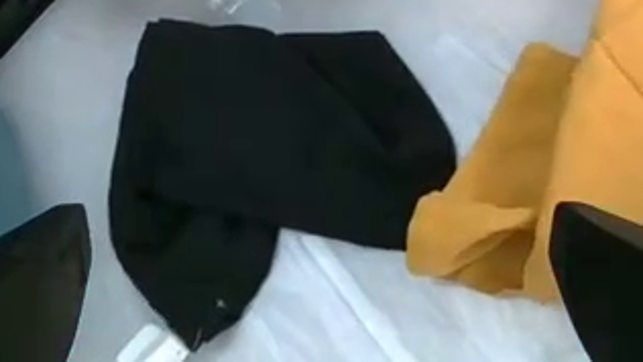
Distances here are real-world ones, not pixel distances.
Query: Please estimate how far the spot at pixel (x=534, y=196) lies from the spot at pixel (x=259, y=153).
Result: About 15.8 centimeters.
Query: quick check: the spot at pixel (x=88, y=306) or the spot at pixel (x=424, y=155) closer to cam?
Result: The spot at pixel (x=424, y=155).
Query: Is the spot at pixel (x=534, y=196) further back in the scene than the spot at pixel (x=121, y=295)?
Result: No.
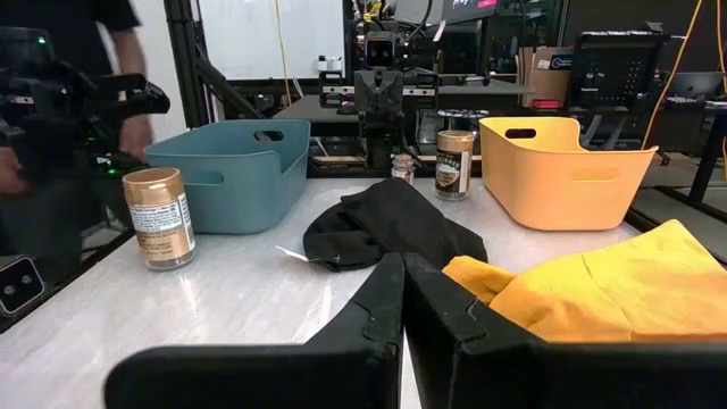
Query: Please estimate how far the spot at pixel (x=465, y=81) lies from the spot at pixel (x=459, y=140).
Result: About 66.4 centimeters.
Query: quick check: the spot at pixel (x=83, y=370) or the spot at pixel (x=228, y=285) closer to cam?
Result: The spot at pixel (x=83, y=370).
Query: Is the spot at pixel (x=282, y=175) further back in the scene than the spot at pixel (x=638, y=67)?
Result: No.
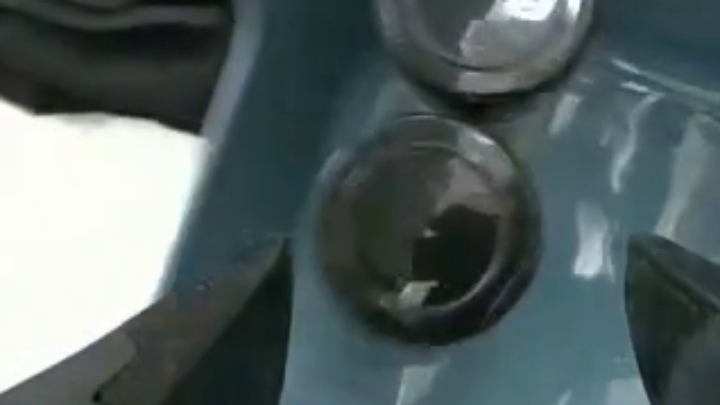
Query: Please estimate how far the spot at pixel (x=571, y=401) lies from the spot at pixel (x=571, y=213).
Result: About 5.8 centimeters.
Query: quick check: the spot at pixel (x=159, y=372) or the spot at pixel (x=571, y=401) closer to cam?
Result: The spot at pixel (x=159, y=372).
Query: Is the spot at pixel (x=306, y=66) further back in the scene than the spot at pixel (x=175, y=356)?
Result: Yes.
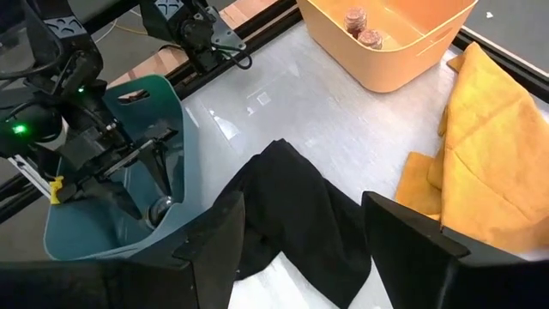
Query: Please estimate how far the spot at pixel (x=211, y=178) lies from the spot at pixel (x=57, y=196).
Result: About 21.6 centimeters.
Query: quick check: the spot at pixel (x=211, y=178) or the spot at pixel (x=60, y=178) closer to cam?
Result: The spot at pixel (x=60, y=178).
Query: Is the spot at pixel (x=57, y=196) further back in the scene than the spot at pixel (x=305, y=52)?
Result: No.
